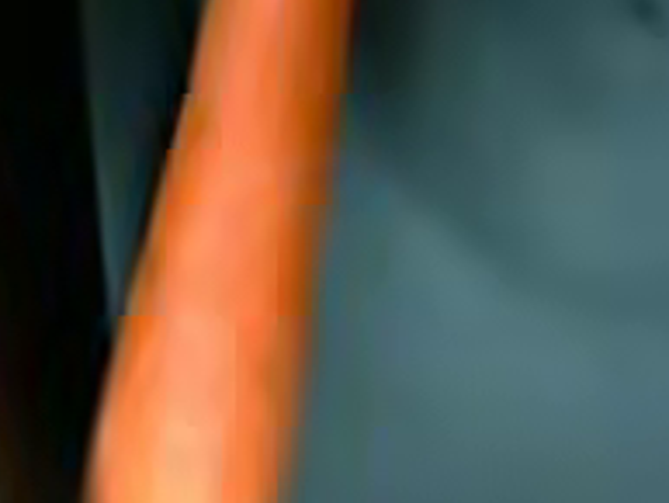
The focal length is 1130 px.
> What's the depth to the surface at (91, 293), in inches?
Looks like 7.5 inches.
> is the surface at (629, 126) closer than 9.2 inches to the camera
yes
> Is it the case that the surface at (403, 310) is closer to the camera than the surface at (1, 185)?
no
